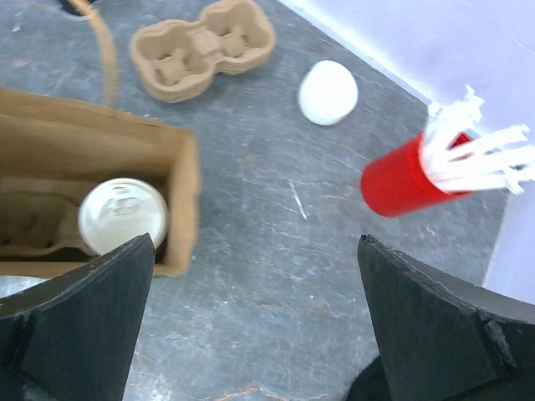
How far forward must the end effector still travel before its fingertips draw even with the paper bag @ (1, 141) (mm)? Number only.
168
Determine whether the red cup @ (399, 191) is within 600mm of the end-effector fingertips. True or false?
true
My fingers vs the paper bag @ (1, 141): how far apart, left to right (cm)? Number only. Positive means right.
-23.4
